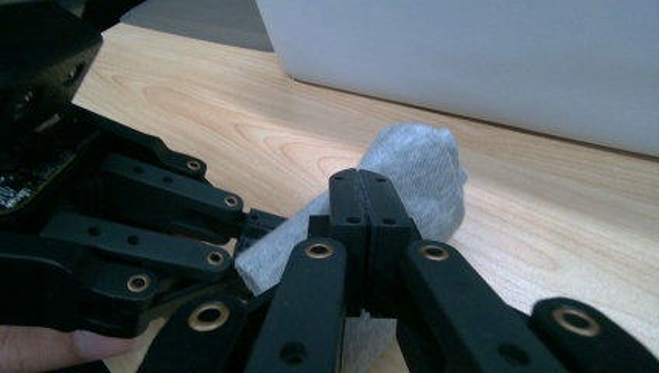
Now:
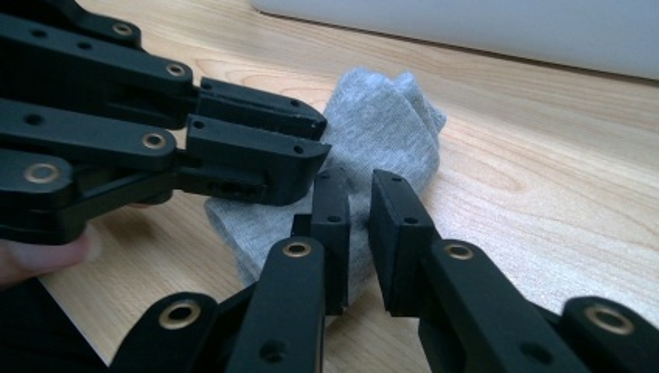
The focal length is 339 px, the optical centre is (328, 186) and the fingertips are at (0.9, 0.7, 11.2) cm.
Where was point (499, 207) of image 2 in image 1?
[540, 287]
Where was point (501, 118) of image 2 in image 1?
[534, 195]
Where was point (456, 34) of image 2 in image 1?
[481, 109]
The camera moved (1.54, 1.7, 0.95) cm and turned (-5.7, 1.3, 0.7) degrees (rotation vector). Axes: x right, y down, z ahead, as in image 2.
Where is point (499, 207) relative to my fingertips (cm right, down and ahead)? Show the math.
Same point in image 1: (540, 287)
Lens distortion: small
Without the rotation = (540, 287) rotated by (5.7, -1.3, -0.7) degrees = (526, 248)
Parallax in y = 248 − 207 = 41 px
Pixels from centre = 248 − 186 = 62 px
Depth = (focal length × move down − pixels from centre × move ahead) / parallax = (339 × 1.7 − 62 × 0.95) / 41 = (576.3 − 58.9) / 41 = 517.4 / 41 = 12.6 cm
Right of the camera = (x − centre x) × depth / focal length = (499 − 328) × 12.6 / 339 = 6.4 cm
Down from the camera = (y − centre y) × depth / focal length = (207 − 186) × 12.6 / 339 = 0.8 cm
From the fingertips = (right, down, depth) − fingertips = (6.4, 0.8, 12.6) − (0.9, 0.7, 11.2) = (5.5, 0.1, 1.4) cm
Would closing now pinch that exact spot? no
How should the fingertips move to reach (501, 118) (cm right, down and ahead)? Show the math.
Same point in image 1: (534, 195)
Lens distortion: small
Without the rotation = (534, 195) rotated by (5.7, -1.3, -0.7) degrees = (524, 159)
Parallax in y = 159 − 118 = 41 px
Pixels from centre = 159 − 186 = -27 px
Depth = (focal length × move down − pixels from centre × move ahead) / parallax = (339 × 1.7 − (-27) × 0.95) / 41 = (576.3 − (-25.65)) / 41 = 601.95 / 41 = 14.7 cm
Right of the camera = (x − centre x) × depth / focal length = (501 − 328) × 14.7 / 339 = 7.5 cm
Down from the camera = (y − centre y) × depth / focal length = (118 − 186) × 14.7 / 339 = -2.9 cm
From the fingertips = (right, down, depth) − fingertips = (7.5, -2.9, 14.7) − (0.9, 0.7, 11.2) = (6.6, -3.6, 3.5) cm
Would closing now pinch that exact spot? no
